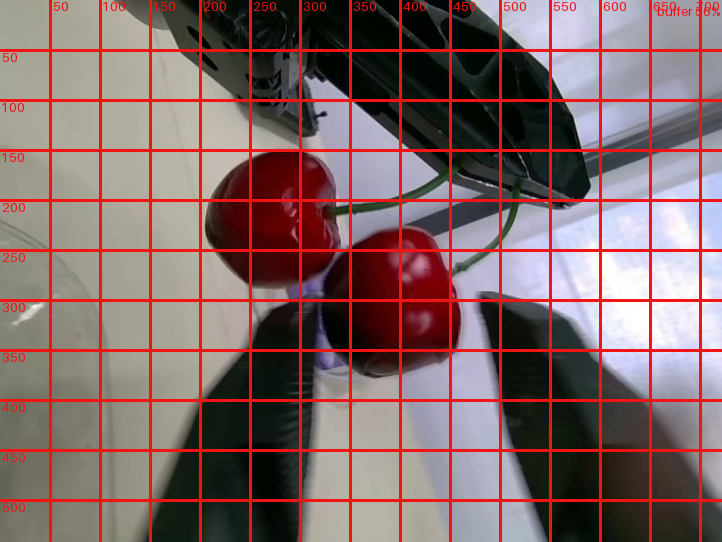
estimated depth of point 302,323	0.089 m
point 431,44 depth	0.084 m
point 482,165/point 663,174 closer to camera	point 482,165
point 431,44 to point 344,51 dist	0.017 m
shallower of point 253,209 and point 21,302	point 253,209
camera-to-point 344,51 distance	0.088 m
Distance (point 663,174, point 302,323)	0.789 m
